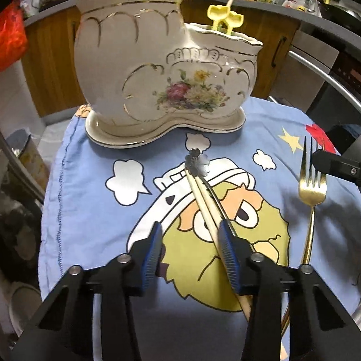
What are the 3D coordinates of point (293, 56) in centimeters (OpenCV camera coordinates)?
(35.6, -41.2, 35.3)

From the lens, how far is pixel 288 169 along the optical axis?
0.182 meters

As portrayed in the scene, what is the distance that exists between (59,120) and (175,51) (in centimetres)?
120.1

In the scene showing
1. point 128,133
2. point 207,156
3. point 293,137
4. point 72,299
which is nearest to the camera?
point 72,299

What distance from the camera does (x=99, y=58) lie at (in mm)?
80

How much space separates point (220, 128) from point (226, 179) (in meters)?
0.053

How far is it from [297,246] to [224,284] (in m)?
0.083

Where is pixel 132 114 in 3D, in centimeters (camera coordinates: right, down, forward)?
(-3.9, -5.3, 12.7)

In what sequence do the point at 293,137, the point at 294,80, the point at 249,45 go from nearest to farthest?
1. the point at 249,45
2. the point at 293,137
3. the point at 294,80

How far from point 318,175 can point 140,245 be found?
0.151m

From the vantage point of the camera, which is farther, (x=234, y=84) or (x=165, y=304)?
(x=234, y=84)

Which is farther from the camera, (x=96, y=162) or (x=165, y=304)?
(x=96, y=162)

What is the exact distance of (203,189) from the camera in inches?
5.94

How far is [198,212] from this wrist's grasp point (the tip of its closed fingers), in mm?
16

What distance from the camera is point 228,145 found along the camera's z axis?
0.620 feet

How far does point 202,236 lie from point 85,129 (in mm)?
151

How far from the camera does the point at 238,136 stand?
0.655 feet

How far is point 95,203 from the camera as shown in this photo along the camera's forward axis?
0.133 metres

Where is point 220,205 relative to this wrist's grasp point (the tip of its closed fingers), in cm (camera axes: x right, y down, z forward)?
(2.6, -1.6, 1.5)

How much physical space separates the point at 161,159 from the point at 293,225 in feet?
0.486

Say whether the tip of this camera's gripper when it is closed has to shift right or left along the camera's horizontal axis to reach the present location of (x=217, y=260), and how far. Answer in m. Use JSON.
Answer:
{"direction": "right", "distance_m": 0.020}

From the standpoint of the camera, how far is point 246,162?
0.585 ft

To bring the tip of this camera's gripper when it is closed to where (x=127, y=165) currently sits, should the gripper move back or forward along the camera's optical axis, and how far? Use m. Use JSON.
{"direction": "forward", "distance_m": 0.026}

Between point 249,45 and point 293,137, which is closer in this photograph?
point 249,45

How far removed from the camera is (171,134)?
18.1 centimetres

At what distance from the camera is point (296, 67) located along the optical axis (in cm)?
39.2

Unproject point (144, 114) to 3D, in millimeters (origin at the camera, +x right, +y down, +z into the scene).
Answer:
(-30, -54, 132)
